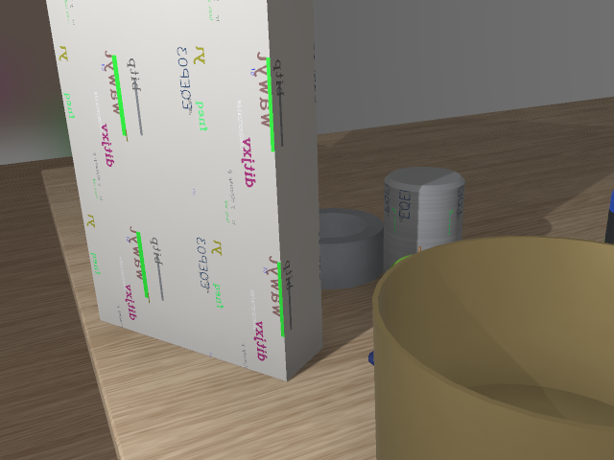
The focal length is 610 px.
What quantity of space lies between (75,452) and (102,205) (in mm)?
1231

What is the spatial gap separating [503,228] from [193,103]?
461 mm

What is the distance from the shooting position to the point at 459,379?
0.429 m

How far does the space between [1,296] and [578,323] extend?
2396 mm

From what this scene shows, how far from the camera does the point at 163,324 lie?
0.508m

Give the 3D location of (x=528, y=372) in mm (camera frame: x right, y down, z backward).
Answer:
(156, 100, -431)

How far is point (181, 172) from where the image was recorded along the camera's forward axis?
1.451 feet

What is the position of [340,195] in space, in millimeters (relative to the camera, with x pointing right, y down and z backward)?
(48, -50, -889)

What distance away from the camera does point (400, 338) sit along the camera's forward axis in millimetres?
381

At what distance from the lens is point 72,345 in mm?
2002

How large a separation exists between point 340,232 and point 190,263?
0.799ft

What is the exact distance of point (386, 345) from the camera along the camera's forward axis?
0.289 m

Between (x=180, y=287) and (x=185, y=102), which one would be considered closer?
(x=185, y=102)

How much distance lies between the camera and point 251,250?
430 millimetres

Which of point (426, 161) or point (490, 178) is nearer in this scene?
point (490, 178)

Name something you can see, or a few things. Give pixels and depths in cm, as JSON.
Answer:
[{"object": "can", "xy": [421, 211], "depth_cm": 54.2}]

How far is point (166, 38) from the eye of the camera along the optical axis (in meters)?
0.411

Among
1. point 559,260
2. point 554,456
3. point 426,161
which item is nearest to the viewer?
point 554,456
